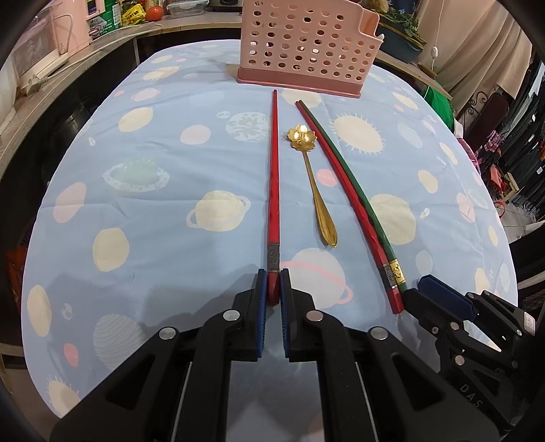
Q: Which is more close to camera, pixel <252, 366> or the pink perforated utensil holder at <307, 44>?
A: Pixel <252, 366>.
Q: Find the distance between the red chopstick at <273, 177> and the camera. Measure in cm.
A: 16 cm.
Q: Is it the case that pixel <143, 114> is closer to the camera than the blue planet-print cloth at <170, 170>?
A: No.
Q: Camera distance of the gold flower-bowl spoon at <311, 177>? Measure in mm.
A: 169 mm.
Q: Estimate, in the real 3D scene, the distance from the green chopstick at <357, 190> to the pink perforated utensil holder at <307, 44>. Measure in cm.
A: 19 cm.
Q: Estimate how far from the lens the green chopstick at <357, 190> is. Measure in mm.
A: 166 mm.
